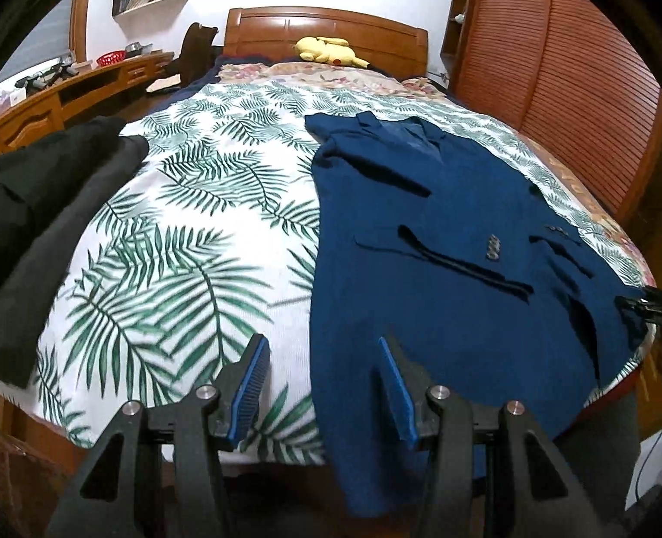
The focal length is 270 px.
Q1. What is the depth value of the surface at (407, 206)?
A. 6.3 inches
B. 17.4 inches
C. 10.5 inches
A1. C

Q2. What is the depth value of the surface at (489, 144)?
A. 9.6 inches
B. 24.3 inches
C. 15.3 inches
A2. B

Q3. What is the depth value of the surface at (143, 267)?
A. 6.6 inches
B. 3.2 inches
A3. A

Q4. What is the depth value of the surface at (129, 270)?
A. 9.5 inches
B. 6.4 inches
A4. B

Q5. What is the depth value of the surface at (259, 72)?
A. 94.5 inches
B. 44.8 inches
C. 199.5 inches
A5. B

